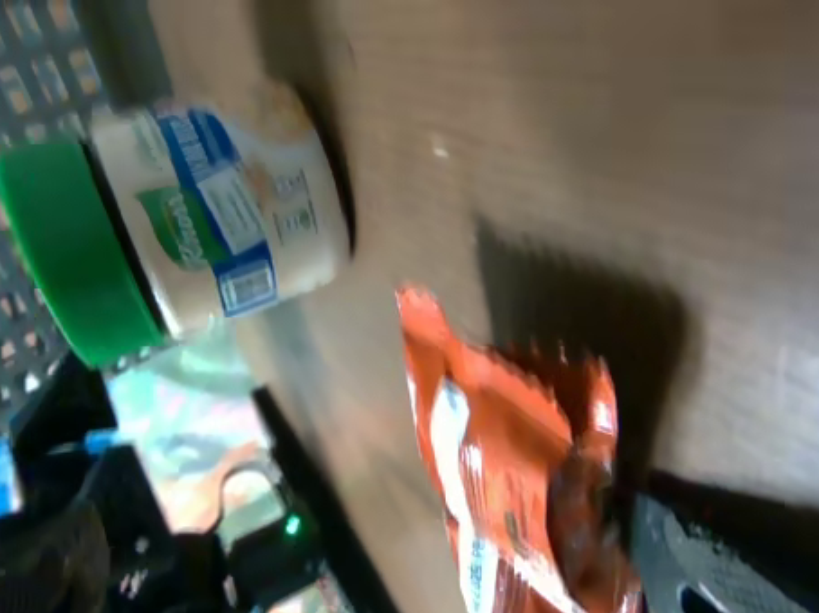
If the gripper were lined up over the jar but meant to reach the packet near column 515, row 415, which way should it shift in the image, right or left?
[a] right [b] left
[a] right
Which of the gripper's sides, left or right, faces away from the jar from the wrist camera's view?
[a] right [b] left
[a] right
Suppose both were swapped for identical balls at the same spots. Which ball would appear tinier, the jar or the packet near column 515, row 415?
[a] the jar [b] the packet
[a] the jar
